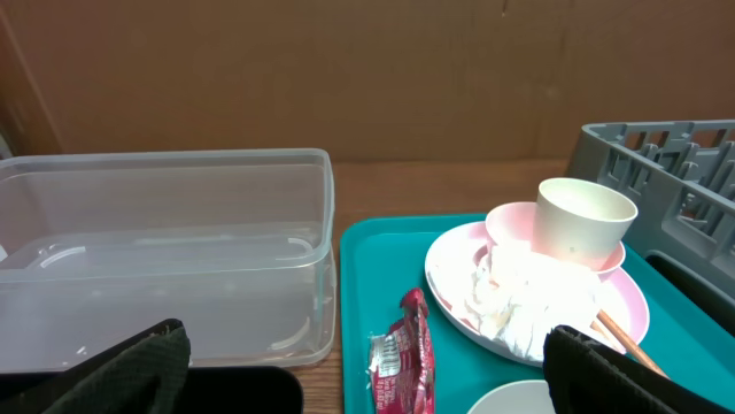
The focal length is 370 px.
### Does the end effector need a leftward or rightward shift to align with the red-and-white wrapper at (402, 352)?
Right

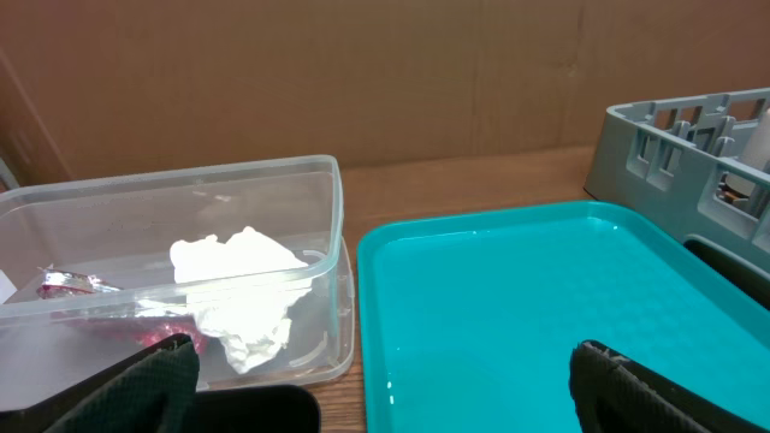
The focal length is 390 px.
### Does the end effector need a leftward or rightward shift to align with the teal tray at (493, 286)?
Right

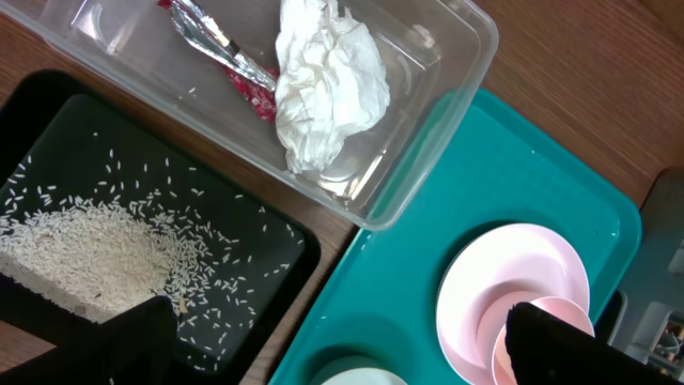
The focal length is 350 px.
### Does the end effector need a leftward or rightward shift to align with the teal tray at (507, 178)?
Right

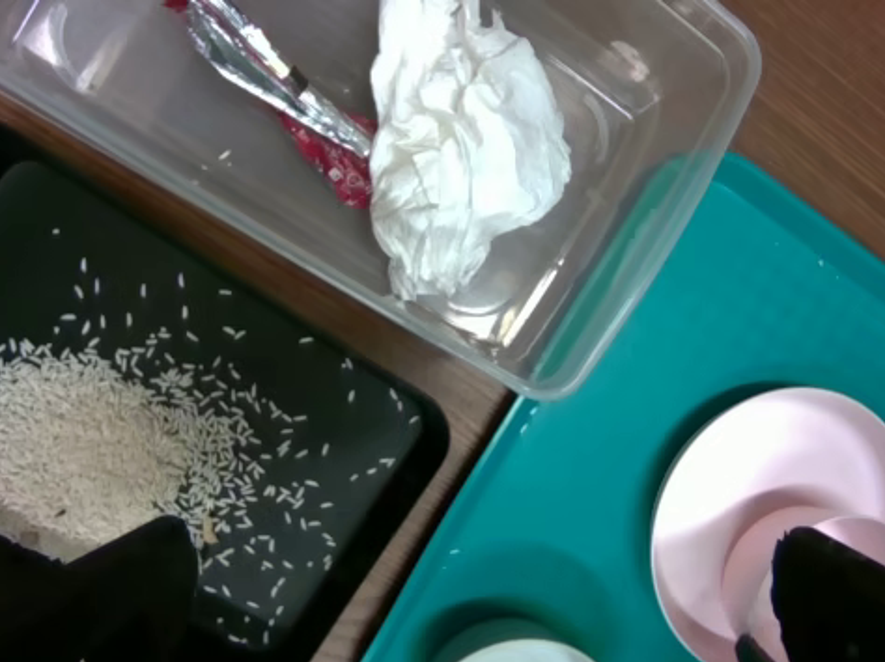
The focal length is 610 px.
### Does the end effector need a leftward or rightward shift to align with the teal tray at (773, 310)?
Right

